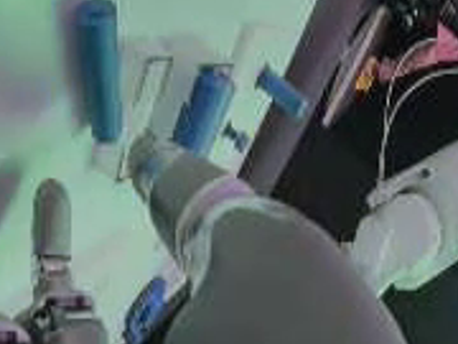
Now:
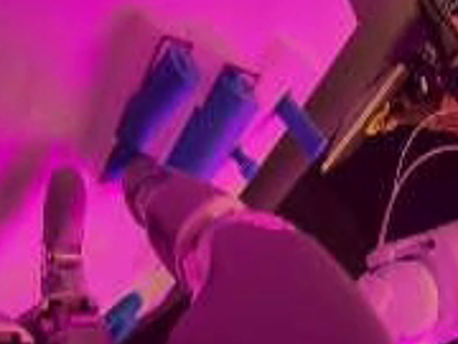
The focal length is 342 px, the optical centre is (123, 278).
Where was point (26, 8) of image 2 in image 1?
[46, 66]
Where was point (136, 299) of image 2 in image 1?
[160, 281]
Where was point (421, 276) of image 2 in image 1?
[419, 207]
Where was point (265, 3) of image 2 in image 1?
[228, 1]
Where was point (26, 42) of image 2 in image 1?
[48, 89]
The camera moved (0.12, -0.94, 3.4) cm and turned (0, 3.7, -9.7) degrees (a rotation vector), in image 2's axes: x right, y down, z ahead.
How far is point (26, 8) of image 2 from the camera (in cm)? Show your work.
In image 1: (46, 66)
Lens distortion: too large to triangulate
Depth ≈ 7.7 cm
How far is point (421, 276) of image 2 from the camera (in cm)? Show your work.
In image 1: (419, 207)
Lens distortion: too large to triangulate
Depth ≈ 29.6 cm
